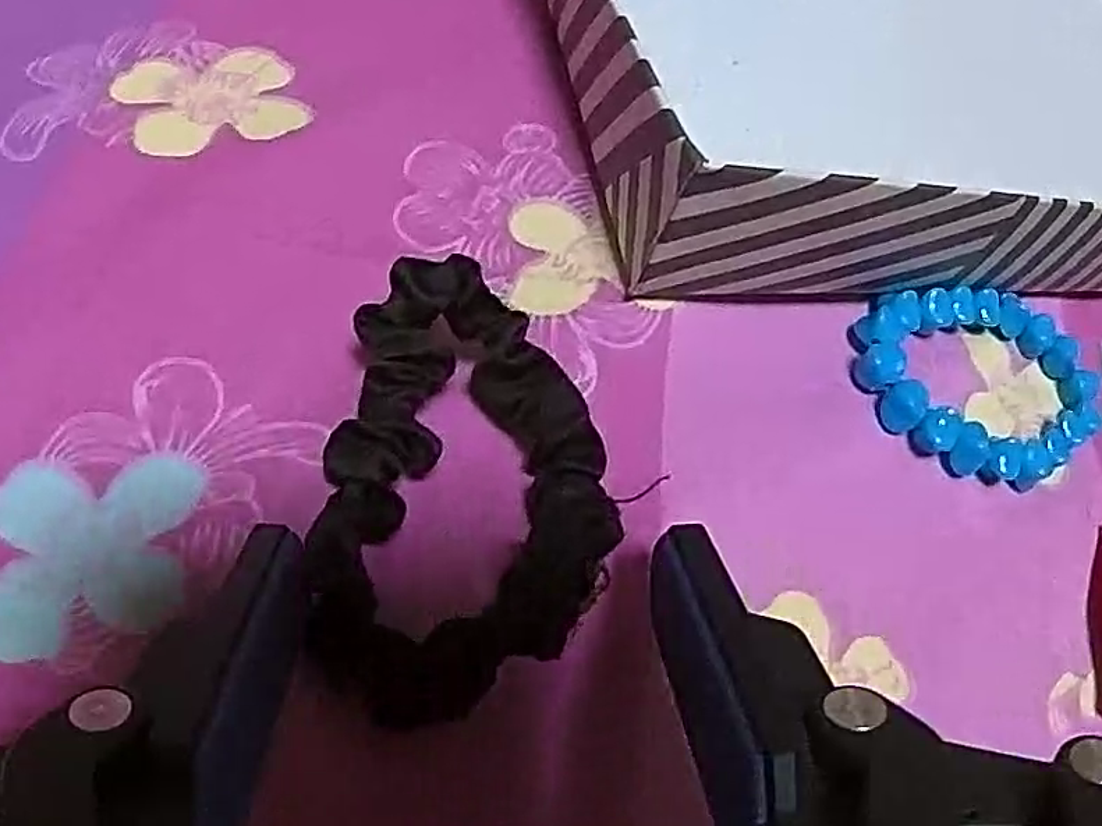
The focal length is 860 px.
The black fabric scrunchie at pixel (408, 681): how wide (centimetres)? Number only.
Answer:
4.6
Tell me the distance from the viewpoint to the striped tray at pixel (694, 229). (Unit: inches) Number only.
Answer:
5.6
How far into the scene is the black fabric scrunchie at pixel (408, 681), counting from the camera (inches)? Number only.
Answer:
4.4
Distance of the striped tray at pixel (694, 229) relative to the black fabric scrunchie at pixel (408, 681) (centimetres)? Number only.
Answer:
8.6
